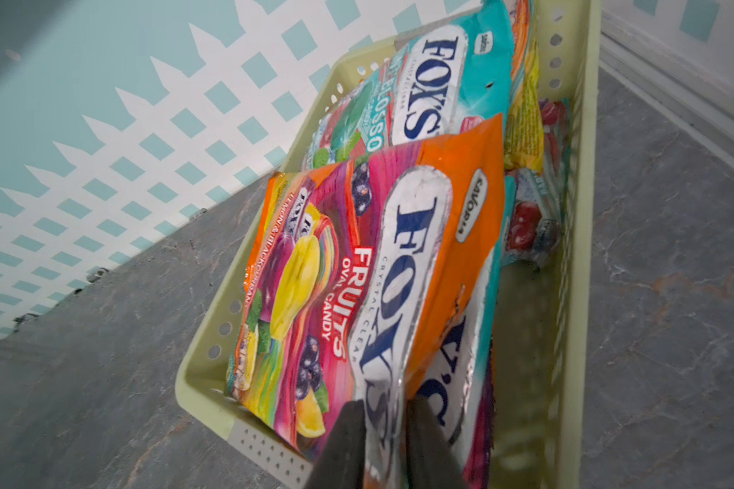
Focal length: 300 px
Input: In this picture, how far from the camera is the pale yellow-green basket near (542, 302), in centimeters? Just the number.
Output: 18.6
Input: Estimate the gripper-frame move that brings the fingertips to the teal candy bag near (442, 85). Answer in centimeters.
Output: 3.0 to the right, 9.4 up, 12.0 forward
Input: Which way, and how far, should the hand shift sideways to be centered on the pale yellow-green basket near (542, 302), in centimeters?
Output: 9.8 to the right
